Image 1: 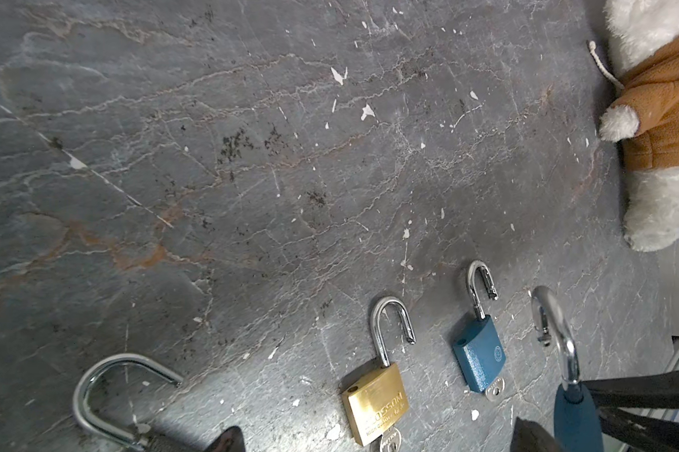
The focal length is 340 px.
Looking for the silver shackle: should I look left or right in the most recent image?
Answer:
right
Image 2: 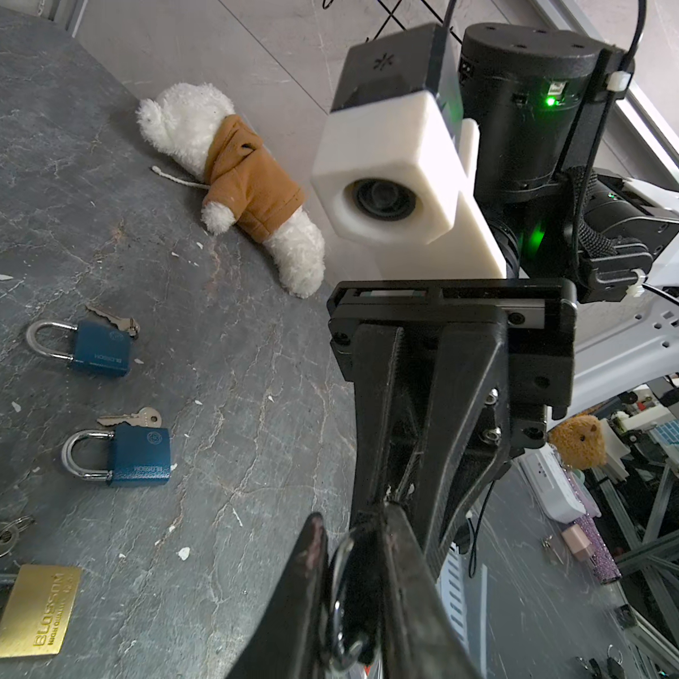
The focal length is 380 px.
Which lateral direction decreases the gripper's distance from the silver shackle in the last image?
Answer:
left
